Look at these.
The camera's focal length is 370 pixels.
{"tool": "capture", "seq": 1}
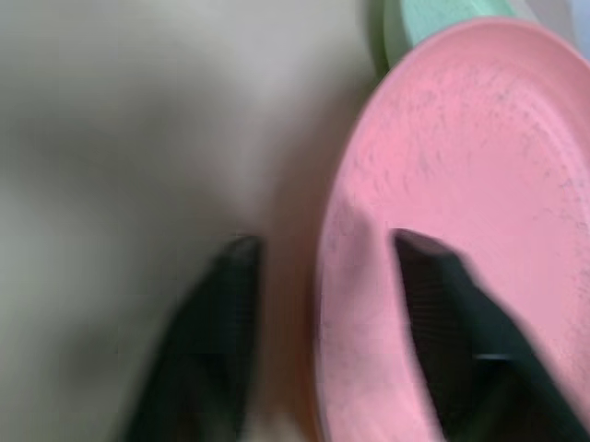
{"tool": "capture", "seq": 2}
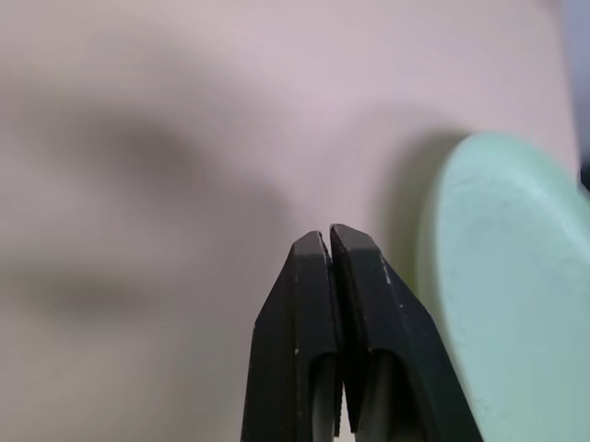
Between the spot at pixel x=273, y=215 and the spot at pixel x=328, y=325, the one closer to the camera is the spot at pixel x=328, y=325.
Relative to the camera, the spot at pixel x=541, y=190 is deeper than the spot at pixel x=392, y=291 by 16.9 cm.
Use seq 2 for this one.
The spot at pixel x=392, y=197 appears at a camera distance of 17.3 cm.
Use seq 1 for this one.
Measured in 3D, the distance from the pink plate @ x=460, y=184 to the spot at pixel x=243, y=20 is 11.1 cm.
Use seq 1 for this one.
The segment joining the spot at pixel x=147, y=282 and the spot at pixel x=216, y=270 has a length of 2.6 cm.
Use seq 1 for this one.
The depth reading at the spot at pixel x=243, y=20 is 13.5 cm.
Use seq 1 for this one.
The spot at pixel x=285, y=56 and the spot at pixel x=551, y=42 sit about 11.4 cm from each other.
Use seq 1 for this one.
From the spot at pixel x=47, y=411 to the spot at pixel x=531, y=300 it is 19.1 cm.
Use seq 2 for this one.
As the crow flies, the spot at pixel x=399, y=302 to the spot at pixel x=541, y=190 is 22.7 cm.
